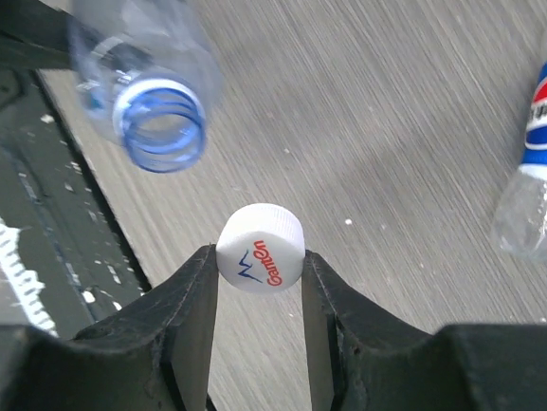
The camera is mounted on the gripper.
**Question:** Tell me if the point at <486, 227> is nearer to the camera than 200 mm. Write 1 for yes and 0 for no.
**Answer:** 0

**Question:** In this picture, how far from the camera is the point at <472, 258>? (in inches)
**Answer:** 13.2

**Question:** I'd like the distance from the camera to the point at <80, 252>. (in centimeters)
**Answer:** 39.6

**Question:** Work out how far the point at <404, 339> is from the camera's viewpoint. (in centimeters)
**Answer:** 7.2

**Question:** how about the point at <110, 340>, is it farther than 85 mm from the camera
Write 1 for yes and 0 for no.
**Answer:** 0

